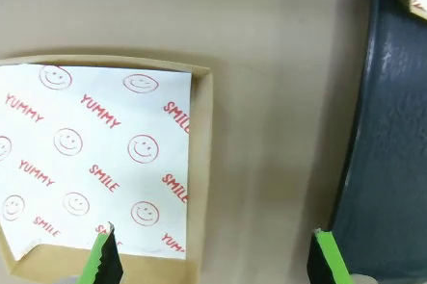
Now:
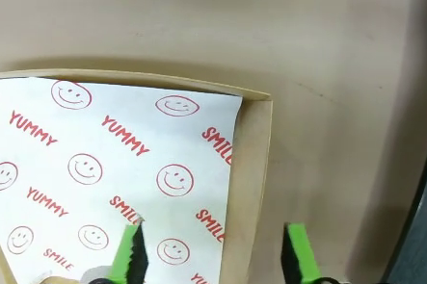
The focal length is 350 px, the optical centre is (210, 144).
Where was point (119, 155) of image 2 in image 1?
[95, 128]
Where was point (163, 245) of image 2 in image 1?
[136, 207]
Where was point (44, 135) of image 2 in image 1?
[33, 113]
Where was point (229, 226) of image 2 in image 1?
[191, 188]
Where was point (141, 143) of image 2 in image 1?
[113, 117]
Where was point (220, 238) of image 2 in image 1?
[184, 199]
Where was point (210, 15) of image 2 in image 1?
[167, 11]
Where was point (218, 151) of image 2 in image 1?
[177, 122]
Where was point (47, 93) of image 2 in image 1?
[36, 77]
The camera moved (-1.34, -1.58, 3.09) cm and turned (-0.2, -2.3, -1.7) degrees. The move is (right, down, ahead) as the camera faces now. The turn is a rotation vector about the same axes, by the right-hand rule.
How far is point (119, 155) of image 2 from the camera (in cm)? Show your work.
In image 1: (95, 128)
Lens distortion: too large to triangulate
Depth ~ 15.0 cm
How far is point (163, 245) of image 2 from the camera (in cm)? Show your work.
In image 1: (136, 207)
Lens distortion: small
Corrected for the turn = (136, 207) rotated by (0.2, 2.3, 1.7) degrees = (149, 203)
Disparity in y = 203 - 245 = -42 px
Pixels from centre = 203 - 144 = 59 px
Depth = (focal length * move down - pixels from centre * move ahead) / disparity = (350 * (-1.58) - 59 * 3.09) / (-42) = (-553 - 182.31) / (-42) = -735.31 / (-42) = 17.5 cm
